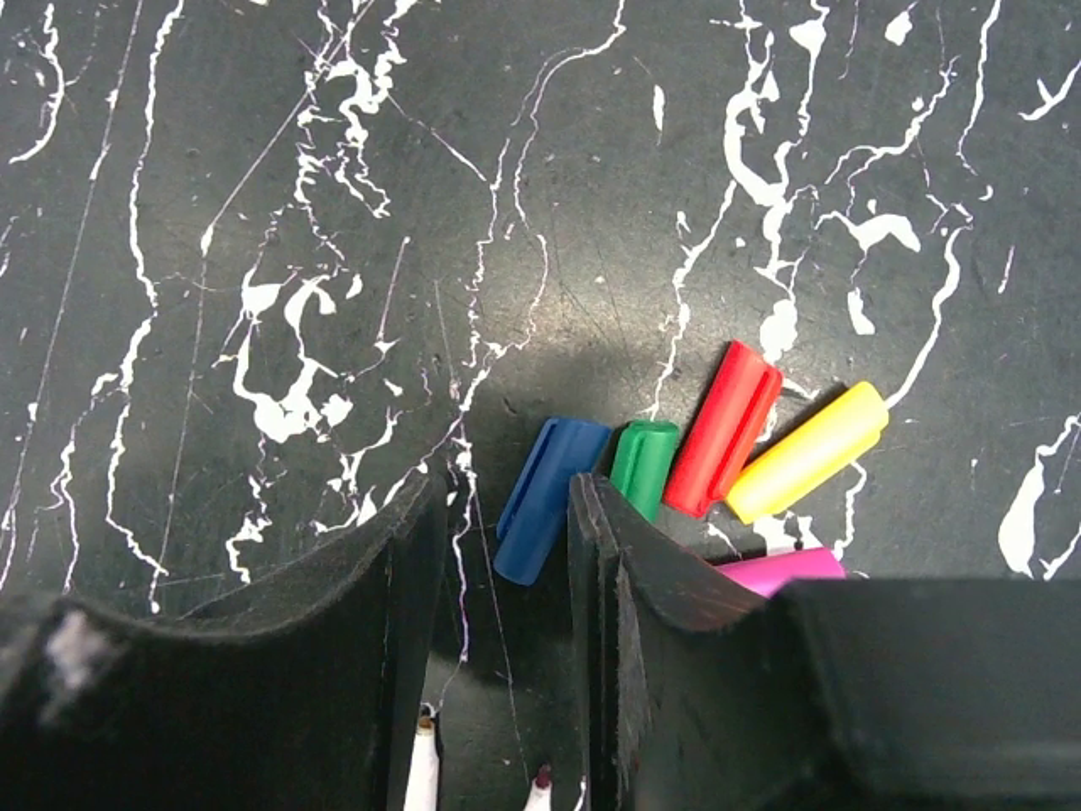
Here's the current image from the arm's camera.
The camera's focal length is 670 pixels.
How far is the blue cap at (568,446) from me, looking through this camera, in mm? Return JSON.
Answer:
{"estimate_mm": 156}
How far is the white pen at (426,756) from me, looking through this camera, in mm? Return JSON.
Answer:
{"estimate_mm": 162}
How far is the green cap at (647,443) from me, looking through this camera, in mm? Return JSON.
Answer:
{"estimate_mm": 151}
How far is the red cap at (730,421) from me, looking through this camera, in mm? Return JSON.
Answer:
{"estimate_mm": 151}
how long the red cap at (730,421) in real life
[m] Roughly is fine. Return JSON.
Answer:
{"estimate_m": 0.04}
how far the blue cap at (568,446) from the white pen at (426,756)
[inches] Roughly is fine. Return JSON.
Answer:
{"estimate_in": 3}
